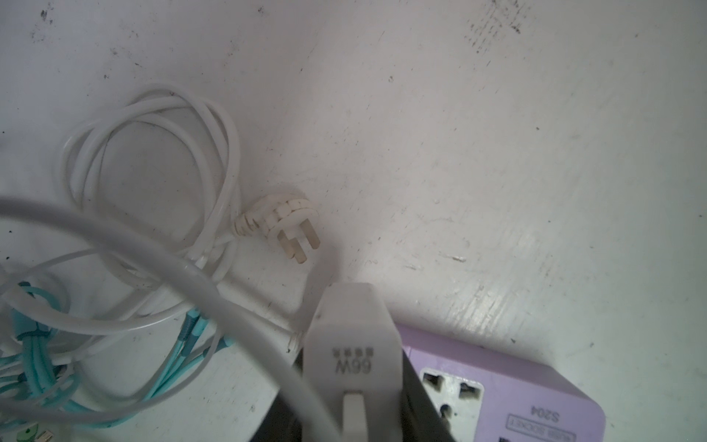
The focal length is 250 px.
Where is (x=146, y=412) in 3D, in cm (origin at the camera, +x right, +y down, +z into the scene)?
(-14.6, 12.9, 17.5)

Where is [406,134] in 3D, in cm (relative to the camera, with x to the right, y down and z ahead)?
(3.7, -5.2, 16.8)

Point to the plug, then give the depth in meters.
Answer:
[352, 329], 0.071 meters

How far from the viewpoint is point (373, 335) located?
0.232 feet

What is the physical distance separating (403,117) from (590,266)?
14.9 cm

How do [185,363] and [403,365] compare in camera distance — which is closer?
[403,365]

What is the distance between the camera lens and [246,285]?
17.3 centimetres

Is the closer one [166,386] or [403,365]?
[403,365]

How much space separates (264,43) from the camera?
179 millimetres

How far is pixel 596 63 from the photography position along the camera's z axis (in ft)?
0.53

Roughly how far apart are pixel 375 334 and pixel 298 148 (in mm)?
136

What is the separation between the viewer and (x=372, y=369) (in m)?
0.07

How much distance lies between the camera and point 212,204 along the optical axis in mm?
177

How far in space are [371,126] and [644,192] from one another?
0.580 ft

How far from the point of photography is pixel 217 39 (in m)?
0.18

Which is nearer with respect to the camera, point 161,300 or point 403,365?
point 403,365

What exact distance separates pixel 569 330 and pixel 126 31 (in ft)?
1.21

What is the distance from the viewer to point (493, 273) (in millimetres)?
161
